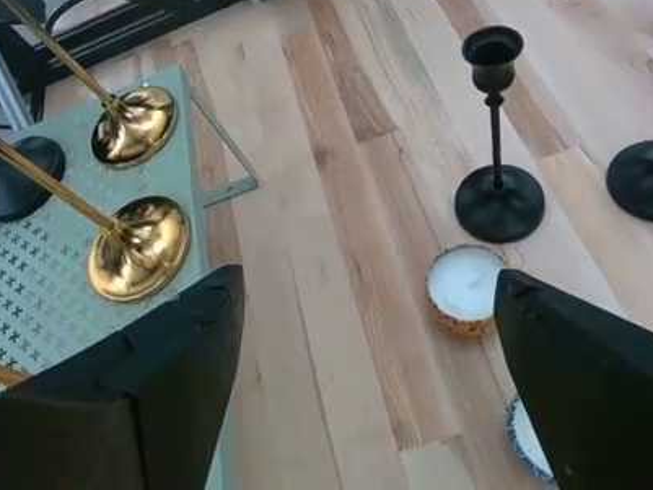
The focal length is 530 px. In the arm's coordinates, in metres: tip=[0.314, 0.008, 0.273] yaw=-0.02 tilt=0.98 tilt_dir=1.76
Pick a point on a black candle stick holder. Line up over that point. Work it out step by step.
Black candle stick holder: at (500, 197)
Where the gripper would land: (467, 466)
Offset right in the picture ≈ 0.053 m
Offset up in the picture ≈ 0.183 m
Picture right, in the arm's axes = (cos(yaw), sin(yaw)) = (cos(-0.02), sin(-0.02)) = (1.000, -0.020)
Picture up, in the arm's axes = (-sin(yaw), cos(yaw)) = (0.020, 1.000)
Move = offset right × picture right + offset up × picture up = 0.053 × (1.000, -0.020) + 0.183 × (0.020, 1.000) = (0.057, 0.182) m
New position = tip + move = (0.314, 0.008) + (0.057, 0.182) = (0.371, 0.190) m
Distance to move = √(0.057² + 0.182²) = 0.191 m
Lined up before moving (within 0.02 m)? 0.191 ≥ 0.02, so no
